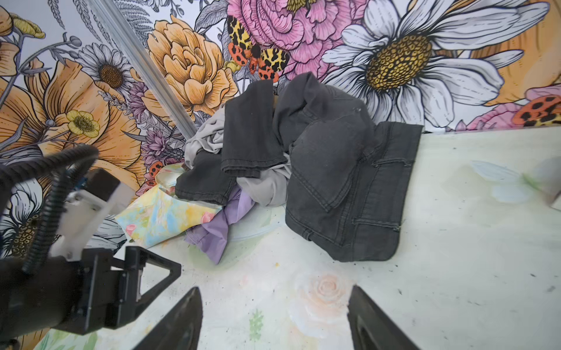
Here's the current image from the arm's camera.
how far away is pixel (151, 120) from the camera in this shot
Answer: 61.5 centimetres.
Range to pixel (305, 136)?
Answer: 31.0 centimetres.
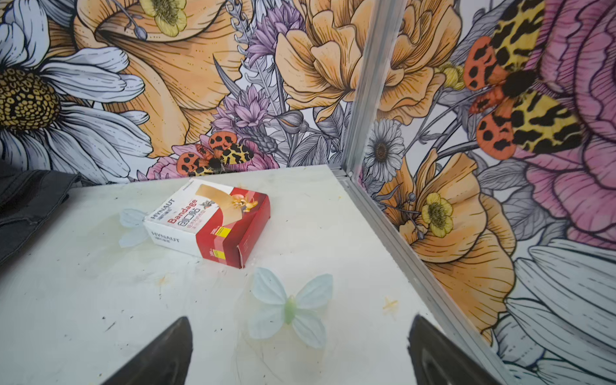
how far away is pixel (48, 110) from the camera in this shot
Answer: 32.9 centimetres.
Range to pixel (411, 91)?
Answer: 37.9 centimetres.
